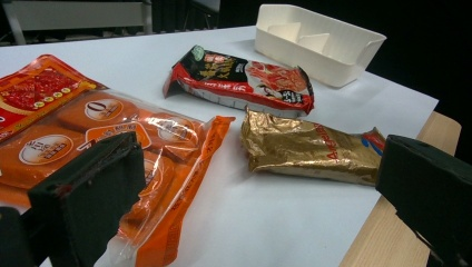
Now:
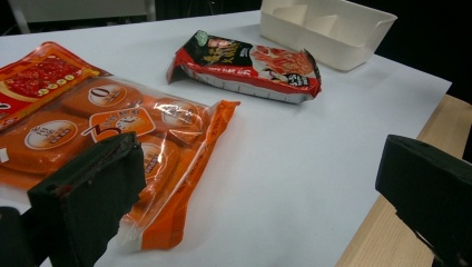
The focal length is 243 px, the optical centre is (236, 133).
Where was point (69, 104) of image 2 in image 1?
[65, 117]
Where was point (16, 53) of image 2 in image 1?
[11, 65]
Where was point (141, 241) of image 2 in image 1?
[135, 260]
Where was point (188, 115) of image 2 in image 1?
[184, 130]
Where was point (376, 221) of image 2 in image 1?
[368, 239]
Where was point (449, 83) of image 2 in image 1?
[436, 101]
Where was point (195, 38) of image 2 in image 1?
[191, 53]
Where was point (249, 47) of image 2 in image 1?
[245, 63]
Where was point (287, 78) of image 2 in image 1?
[282, 94]
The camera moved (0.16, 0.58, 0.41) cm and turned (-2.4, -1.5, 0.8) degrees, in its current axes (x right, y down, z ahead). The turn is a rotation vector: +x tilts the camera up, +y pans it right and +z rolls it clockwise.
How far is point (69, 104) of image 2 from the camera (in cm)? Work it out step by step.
In image 1: (65, 117)
Lens distortion: small
With the camera's turn undone = (65, 117) rotated by (2.4, 1.5, -0.8) degrees = (74, 109)
Parallax in x = 74 - 69 = 5 px, too small to triangulate
Estimated depth ≈ 22.7 cm
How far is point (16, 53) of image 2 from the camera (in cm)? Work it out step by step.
In image 1: (11, 65)
Lens distortion: small
With the camera's turn undone = (11, 65) rotated by (2.4, 1.5, -0.8) degrees = (19, 59)
Parallax in y = 59 - 53 = 6 px, too small to triangulate
Estimated depth ≈ 31.6 cm
